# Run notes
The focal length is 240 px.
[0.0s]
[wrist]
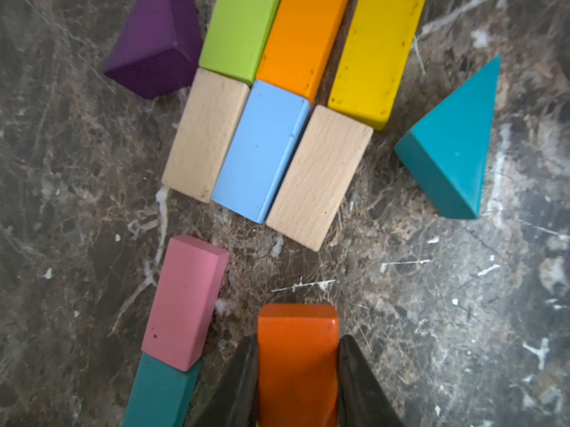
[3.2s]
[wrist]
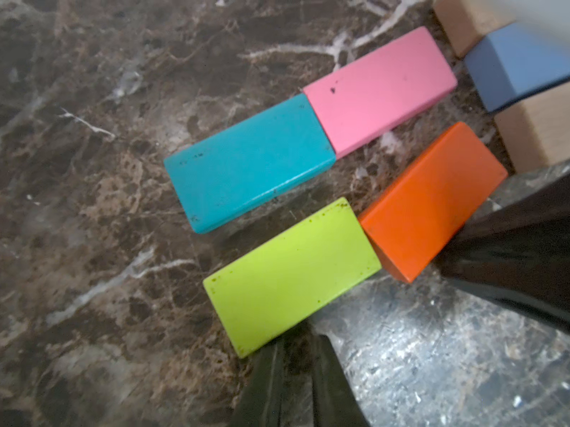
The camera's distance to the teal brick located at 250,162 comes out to 92 millimetres.
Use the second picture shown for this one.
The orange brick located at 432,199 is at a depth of 92 millimetres.
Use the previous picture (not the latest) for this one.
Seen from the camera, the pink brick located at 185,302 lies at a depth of 127 millimetres.
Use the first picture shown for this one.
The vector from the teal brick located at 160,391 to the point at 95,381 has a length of 59 millimetres.
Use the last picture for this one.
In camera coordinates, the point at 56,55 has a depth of 110 millimetres.
